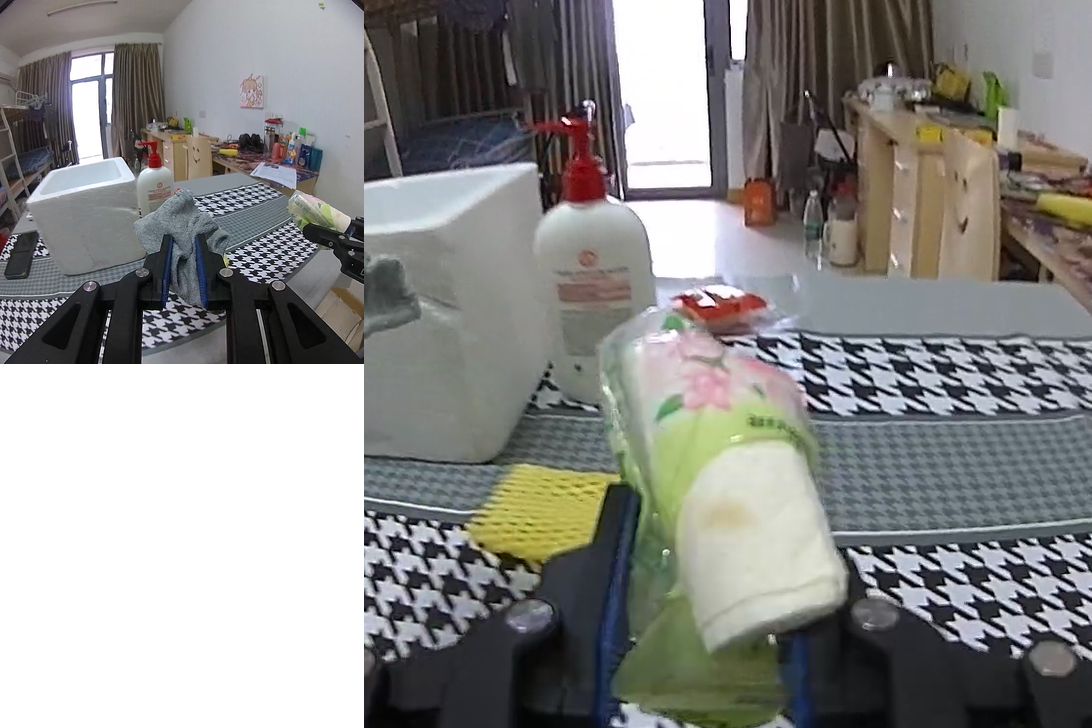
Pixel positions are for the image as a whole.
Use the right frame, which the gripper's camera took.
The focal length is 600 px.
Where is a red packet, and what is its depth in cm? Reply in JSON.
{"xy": [719, 307], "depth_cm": 52.5}
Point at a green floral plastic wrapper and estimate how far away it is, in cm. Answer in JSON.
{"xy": [709, 386], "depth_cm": 10.9}
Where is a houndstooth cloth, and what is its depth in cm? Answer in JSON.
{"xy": [940, 464], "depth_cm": 35.3}
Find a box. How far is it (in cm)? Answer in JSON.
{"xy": [417, 317], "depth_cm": 20.0}
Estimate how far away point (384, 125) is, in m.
1.892
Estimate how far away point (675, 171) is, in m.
3.949
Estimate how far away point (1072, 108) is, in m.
1.537
